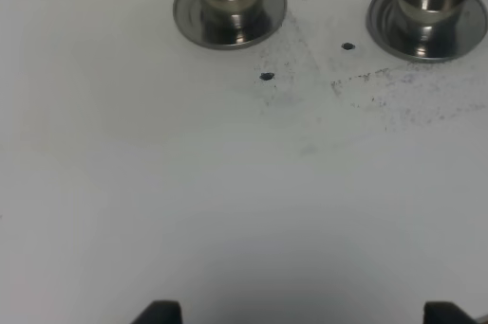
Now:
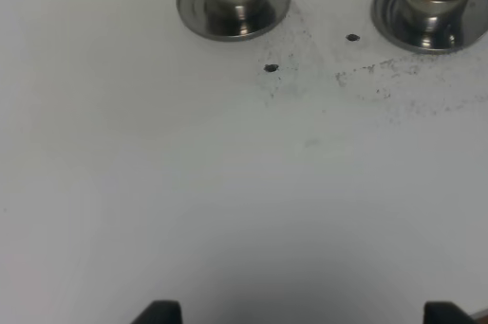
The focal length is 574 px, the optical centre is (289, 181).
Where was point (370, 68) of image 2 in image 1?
[366, 77]
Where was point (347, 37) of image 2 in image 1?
[343, 46]
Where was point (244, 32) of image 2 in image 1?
[240, 41]
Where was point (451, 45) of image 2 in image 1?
[446, 54]
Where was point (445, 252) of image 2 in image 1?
[441, 259]
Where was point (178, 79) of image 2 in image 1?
[174, 87]
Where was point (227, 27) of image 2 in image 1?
[223, 36]
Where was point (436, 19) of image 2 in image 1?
[431, 28]
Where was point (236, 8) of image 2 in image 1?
[233, 16]
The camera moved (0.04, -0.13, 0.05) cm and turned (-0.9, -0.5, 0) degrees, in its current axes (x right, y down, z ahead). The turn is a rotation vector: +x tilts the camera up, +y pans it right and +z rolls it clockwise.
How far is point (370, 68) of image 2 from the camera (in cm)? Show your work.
In image 1: (366, 77)
Lens distortion: small
Corrected for the turn = (366, 77) rotated by (0.9, 0.5, 0) degrees = (371, 68)
Disparity in x = 371 − 370 = 1 px, too small to triangulate
Depth ≈ 45.4 cm
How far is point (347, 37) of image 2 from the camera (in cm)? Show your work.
In image 1: (343, 46)
Lens distortion: small
Corrected for the turn = (343, 46) rotated by (0.9, 0.5, 0) degrees = (348, 36)
Disparity in x = 348 − 347 = 1 px, too small to triangulate
Depth ≈ 47.2 cm
